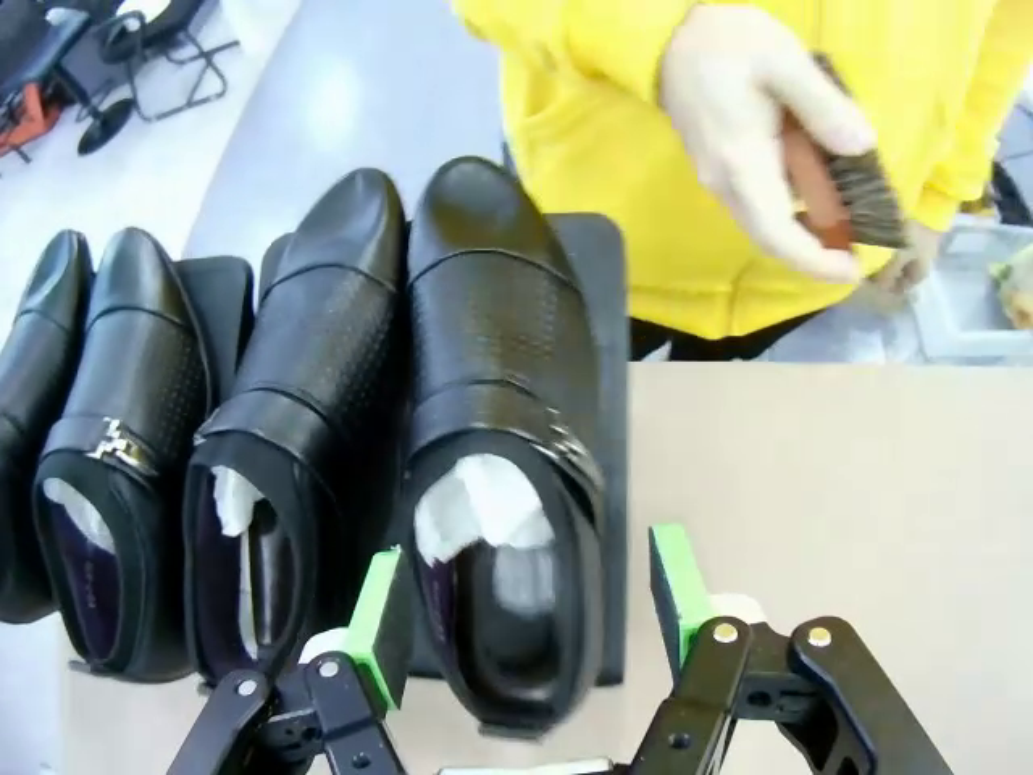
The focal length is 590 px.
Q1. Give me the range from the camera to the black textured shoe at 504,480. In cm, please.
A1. 20.7 cm

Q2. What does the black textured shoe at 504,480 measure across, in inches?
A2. 2.9 in

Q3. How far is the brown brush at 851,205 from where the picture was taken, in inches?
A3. 8.3 in

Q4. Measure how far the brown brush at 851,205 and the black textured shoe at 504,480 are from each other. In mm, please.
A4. 183 mm

